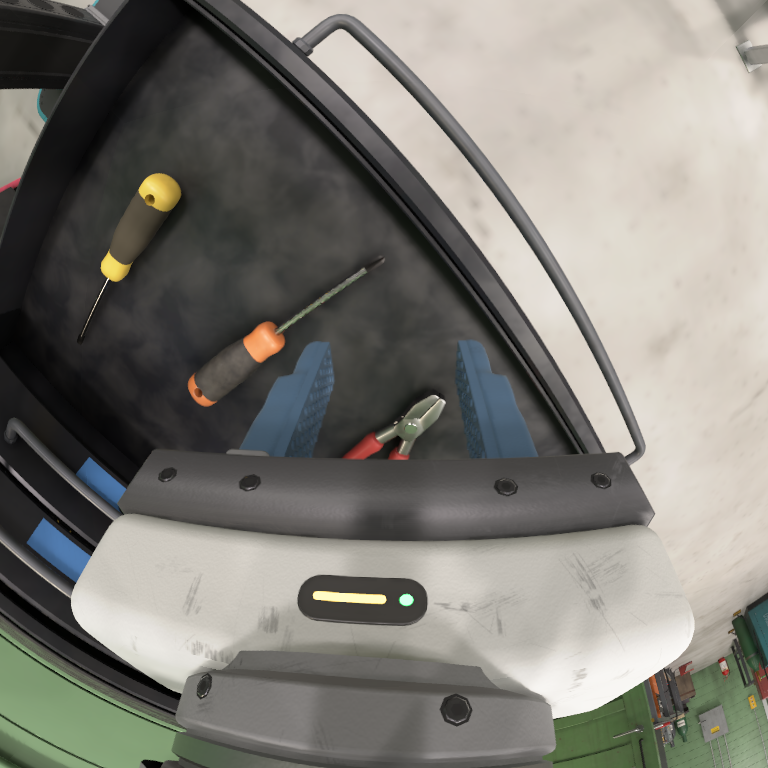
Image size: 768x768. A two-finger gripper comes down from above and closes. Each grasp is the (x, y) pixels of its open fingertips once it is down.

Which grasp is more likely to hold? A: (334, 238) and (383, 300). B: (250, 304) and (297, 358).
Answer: B

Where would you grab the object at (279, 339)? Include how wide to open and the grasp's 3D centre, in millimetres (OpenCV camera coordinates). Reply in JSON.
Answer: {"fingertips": [[262, 304], [299, 348]], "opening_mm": 47, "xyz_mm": [-82, -46, 297]}

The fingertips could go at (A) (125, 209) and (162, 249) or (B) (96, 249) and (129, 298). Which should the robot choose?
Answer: A

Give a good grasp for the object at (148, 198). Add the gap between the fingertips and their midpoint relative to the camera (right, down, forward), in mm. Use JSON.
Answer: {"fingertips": [[124, 204], [164, 252]], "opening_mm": 58, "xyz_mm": [-194, -126, 252]}

